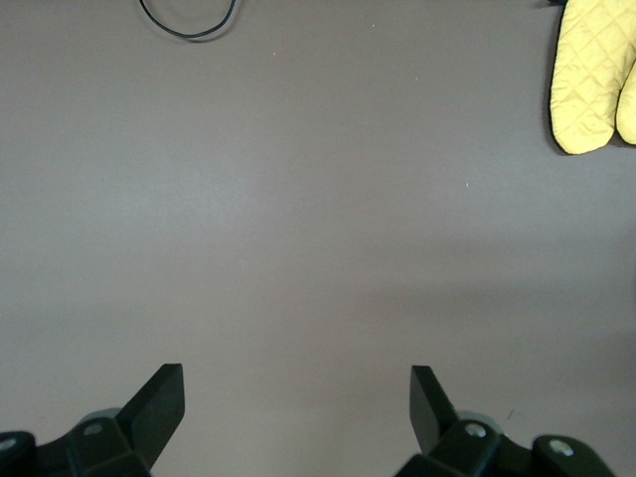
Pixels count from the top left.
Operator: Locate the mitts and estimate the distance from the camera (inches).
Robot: (594, 79), 22.3 inches
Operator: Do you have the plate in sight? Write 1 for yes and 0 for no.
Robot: 0
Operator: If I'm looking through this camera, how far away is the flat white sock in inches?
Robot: There isn't a flat white sock in this view.
